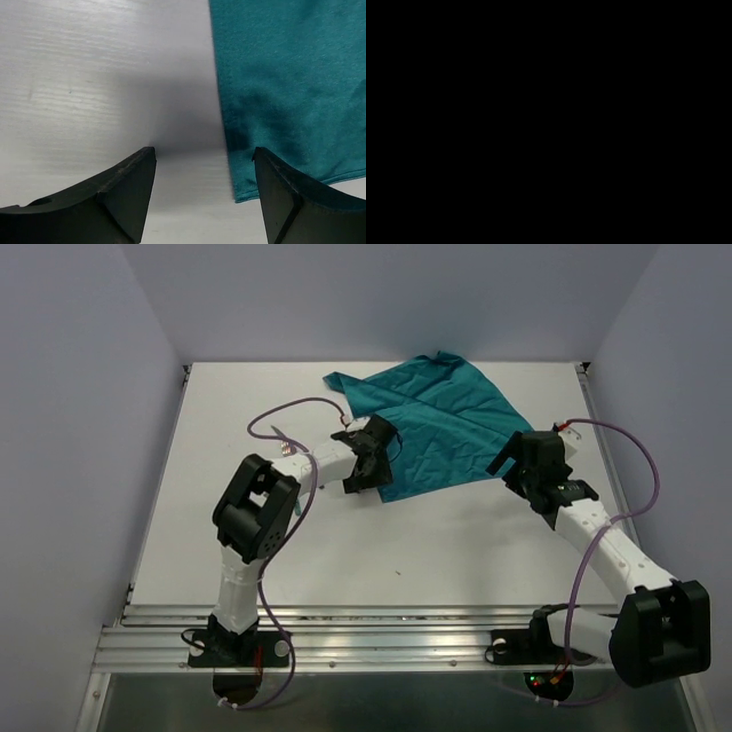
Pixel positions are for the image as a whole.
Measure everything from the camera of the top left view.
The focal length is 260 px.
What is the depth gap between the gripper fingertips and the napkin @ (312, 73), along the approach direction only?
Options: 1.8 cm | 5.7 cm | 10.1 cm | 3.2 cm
3.2 cm
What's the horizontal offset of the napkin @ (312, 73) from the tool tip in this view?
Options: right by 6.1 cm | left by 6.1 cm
right by 6.1 cm
